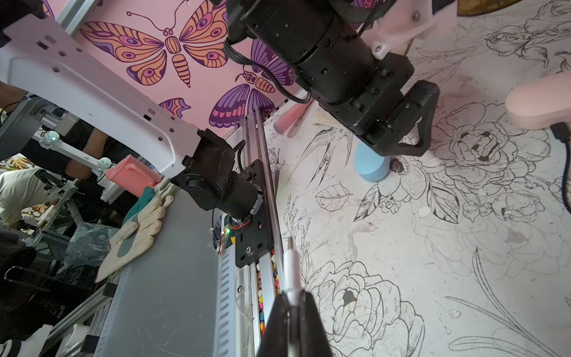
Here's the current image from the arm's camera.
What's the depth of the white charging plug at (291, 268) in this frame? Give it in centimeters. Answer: About 9.8 centimeters.
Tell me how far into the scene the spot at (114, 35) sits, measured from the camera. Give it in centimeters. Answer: About 52.0 centimeters.
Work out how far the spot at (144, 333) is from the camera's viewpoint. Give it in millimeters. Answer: About 464 millimeters.
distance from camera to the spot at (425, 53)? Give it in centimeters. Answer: About 35.9 centimeters.
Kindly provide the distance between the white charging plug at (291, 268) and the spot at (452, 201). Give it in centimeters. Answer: About 21.5 centimeters.
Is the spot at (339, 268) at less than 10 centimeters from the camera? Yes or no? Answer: No.
